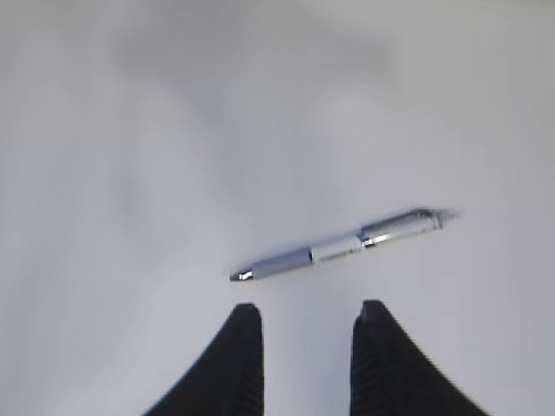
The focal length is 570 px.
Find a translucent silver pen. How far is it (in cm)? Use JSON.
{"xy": [418, 221], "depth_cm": 35.6}
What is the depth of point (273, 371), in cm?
37.2
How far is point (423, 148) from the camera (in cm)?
36.5
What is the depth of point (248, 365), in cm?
9.3
